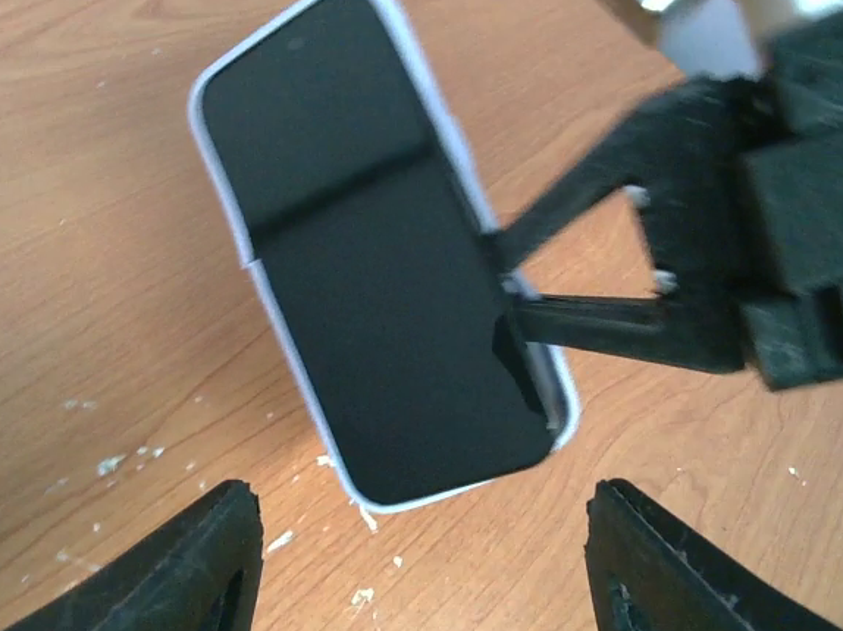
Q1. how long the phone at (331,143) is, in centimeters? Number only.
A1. 14.9

